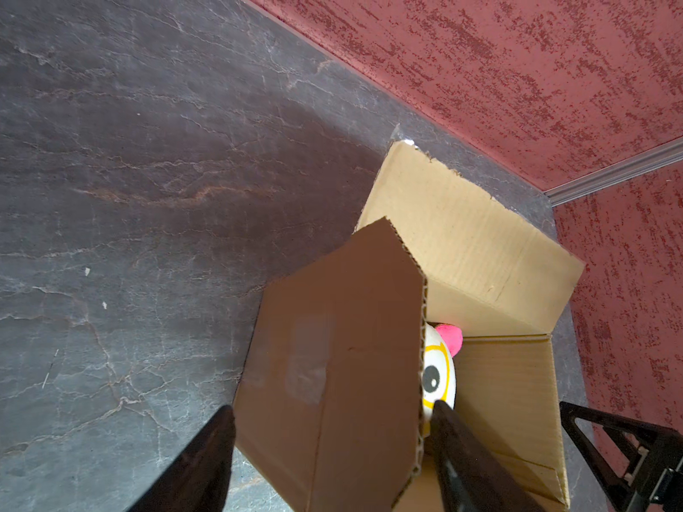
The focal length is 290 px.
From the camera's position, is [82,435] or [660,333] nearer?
[82,435]

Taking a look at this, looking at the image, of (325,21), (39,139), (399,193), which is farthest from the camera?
(325,21)

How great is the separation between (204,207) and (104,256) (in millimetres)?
92

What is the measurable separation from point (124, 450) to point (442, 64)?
23.98 inches

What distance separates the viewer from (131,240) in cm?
25.0

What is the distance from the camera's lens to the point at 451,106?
559mm

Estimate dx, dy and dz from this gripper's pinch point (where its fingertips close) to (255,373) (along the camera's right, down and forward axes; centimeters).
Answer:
(-6.8, 4.0, 14.2)

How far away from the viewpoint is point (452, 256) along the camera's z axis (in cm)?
21.7

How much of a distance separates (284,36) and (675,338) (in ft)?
2.873

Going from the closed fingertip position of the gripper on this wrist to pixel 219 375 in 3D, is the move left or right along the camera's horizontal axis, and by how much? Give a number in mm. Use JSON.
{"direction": "left", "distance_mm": 110}

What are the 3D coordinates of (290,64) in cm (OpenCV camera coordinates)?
(-7.2, -25.0, 39.8)

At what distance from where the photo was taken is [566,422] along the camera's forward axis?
26.5cm

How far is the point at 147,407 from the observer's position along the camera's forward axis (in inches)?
9.05

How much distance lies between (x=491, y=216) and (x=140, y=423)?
1.030 ft

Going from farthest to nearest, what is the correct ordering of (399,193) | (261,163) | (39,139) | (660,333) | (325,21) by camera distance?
(660,333) → (325,21) → (261,163) → (39,139) → (399,193)

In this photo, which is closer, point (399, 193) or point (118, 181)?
point (399, 193)

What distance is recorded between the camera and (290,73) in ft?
1.296

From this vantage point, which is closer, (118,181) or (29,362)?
(29,362)

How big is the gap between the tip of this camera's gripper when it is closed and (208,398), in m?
0.209

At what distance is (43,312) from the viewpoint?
0.210 m

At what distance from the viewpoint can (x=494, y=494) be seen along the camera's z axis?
2.42 inches

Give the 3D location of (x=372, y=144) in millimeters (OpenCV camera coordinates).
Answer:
(48, -162, 452)

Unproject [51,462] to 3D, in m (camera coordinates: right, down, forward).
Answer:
(-0.202, 0.134, 0.195)

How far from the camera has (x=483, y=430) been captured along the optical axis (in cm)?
28.1

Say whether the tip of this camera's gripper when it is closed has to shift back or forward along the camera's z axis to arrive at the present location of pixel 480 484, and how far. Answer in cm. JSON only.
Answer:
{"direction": "back", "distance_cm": 2.8}

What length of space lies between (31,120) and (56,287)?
0.134m

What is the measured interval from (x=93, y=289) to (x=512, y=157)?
0.793 m
